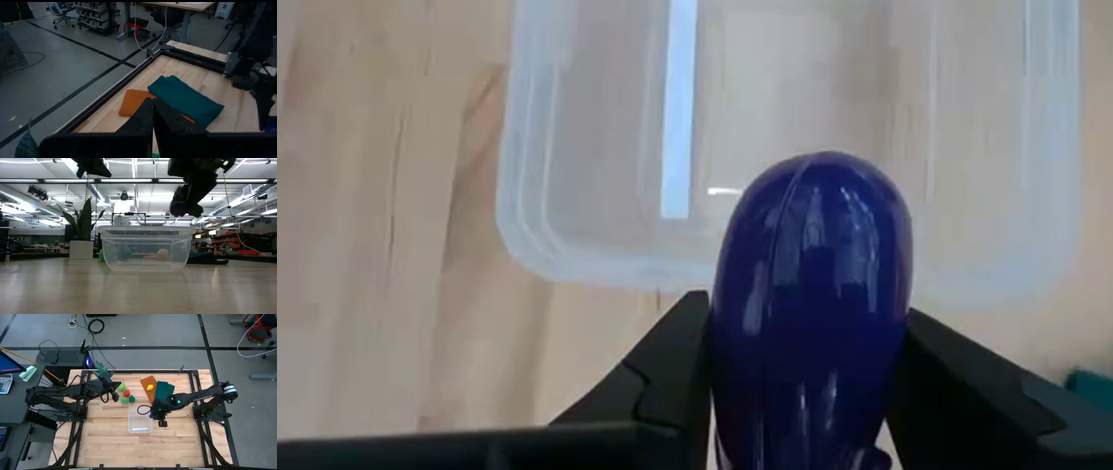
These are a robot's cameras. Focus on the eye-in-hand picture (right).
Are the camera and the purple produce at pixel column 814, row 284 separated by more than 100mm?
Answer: No
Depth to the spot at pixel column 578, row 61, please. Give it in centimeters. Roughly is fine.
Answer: Looking through the camera, the spot at pixel column 578, row 61 is about 25cm away.
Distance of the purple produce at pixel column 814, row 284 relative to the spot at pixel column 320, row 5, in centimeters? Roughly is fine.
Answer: As the crow flies, the spot at pixel column 320, row 5 to the purple produce at pixel column 814, row 284 is 30cm.
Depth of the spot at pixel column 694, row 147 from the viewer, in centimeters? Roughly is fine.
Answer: The depth of the spot at pixel column 694, row 147 is 24cm.
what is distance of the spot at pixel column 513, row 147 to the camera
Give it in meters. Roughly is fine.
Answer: The depth of the spot at pixel column 513, row 147 is 0.18m.
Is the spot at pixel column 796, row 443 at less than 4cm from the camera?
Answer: No
